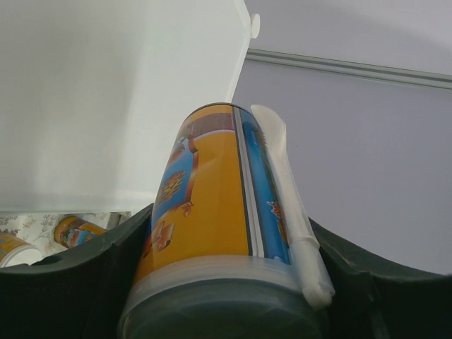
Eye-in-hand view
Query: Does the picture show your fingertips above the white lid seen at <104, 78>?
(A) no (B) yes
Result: A
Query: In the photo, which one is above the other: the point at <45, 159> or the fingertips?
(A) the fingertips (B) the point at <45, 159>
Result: B
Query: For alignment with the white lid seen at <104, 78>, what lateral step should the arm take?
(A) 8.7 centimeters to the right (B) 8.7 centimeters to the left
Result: B
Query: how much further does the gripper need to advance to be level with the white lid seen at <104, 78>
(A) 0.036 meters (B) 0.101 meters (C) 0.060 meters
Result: B
